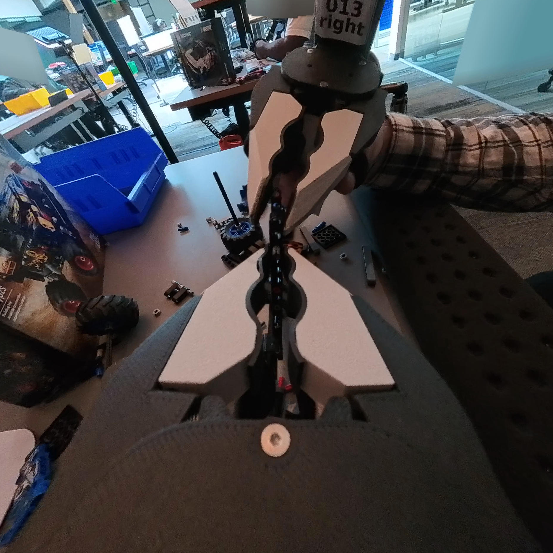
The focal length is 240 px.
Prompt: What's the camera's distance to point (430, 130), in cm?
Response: 24.8cm.

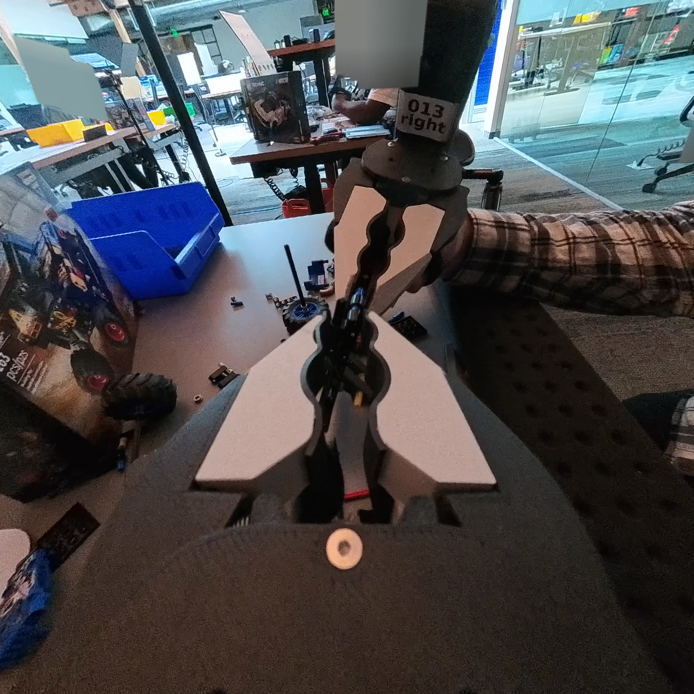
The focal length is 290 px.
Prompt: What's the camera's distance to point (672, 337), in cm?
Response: 115.0cm.

